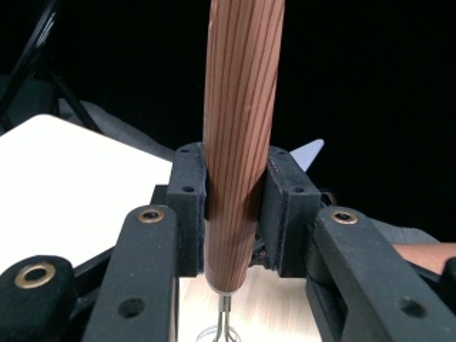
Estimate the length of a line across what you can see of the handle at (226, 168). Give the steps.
Actual size ≈ 1.8 cm
Endpoints: (206, 167), (264, 172)
Apparent size = √((264 - 206)² + (172 - 167)²) = 58 px
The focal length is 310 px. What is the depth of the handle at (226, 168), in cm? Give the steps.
Depth = focal length × actual size / apparent size = 310 × 1.8 / 58 = 9.6 cm
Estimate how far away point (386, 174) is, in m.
1.307
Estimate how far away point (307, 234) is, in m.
0.082
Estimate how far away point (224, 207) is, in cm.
10.0
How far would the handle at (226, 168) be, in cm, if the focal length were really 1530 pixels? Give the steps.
Depth = focal length × actual size / apparent size = 1530 × 1.8 / 58 = 47.5 cm
